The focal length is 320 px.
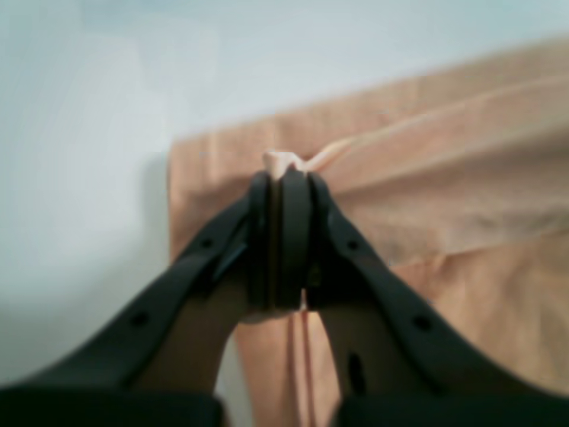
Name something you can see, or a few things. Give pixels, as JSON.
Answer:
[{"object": "shirt", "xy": [488, 208]}]

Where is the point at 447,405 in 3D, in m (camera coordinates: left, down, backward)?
(-0.021, 0.025, -0.041)

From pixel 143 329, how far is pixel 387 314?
0.05 meters

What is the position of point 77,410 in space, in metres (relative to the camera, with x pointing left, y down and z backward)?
(0.027, 0.025, -0.041)

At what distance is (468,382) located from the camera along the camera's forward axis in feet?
0.16

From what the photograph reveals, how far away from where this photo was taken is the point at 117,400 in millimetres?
40

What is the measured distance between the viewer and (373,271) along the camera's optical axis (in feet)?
0.24

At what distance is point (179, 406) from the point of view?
0.04 metres

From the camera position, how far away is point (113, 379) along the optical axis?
0.161 feet

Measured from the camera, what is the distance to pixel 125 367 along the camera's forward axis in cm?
5.1

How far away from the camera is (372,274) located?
7.3cm

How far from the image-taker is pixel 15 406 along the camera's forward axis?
0.04 m
